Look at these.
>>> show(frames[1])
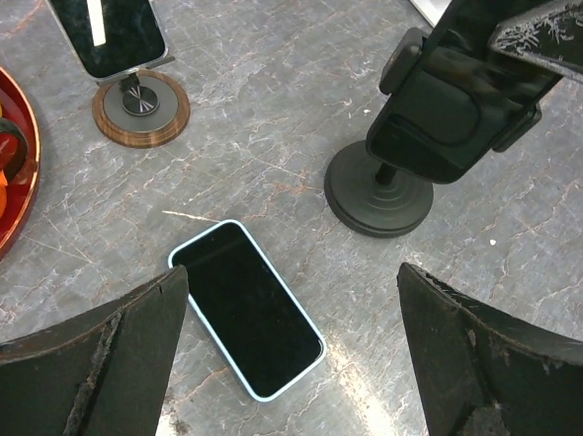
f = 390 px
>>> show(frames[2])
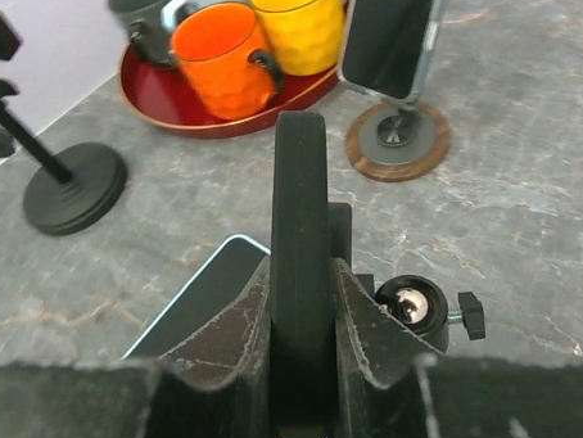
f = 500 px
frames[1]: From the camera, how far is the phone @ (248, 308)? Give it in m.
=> around 0.329m
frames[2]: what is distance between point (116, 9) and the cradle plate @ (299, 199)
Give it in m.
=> around 0.532m
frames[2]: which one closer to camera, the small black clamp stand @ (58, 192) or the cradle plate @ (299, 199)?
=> the cradle plate
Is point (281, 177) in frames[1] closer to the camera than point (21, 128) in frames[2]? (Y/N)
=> Y
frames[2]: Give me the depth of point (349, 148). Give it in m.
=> around 0.451m
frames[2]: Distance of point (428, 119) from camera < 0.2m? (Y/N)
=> N
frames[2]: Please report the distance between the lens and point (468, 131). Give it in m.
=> around 0.433m
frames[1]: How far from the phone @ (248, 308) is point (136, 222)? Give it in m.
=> around 0.130m
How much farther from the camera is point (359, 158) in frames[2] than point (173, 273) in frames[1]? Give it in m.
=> 0.306m
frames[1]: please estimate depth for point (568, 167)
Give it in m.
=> around 0.477m
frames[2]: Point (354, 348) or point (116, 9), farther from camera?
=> point (116, 9)
